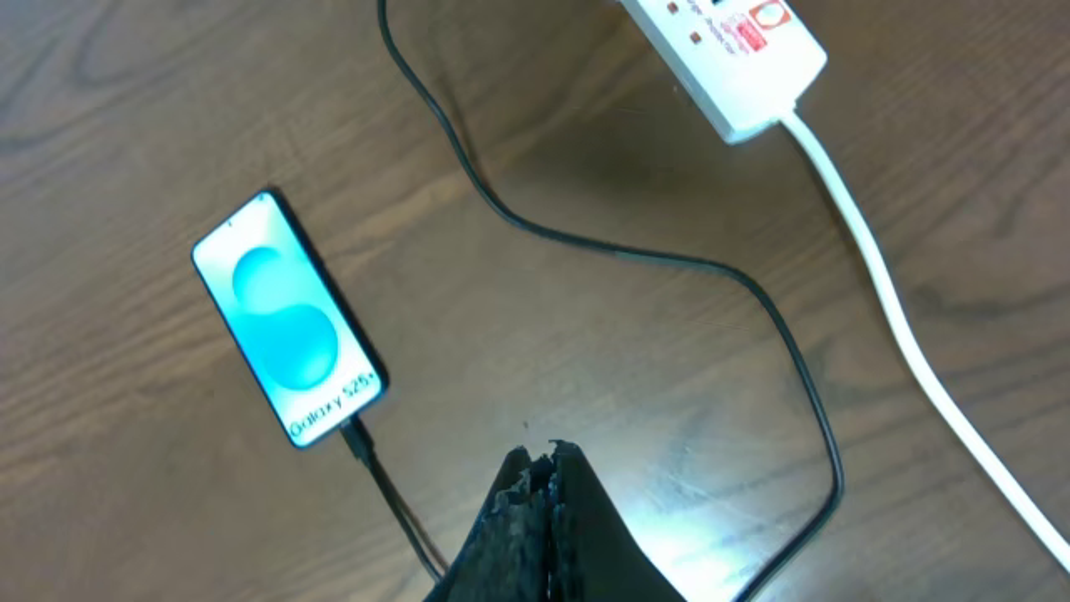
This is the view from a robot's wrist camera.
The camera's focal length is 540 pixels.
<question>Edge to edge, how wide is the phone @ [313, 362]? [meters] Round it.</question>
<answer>It's about 0.08 meters across.</answer>
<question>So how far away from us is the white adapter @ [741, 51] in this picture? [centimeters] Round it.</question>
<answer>The camera is 29 centimeters from the white adapter @ [741, 51].</answer>
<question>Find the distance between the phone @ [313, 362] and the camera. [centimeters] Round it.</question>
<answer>About 34 centimeters from the camera.</answer>
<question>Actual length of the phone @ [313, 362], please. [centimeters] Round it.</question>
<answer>Looks like 15 centimeters.</answer>
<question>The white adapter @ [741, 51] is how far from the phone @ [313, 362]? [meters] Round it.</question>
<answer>Close to 0.31 meters.</answer>
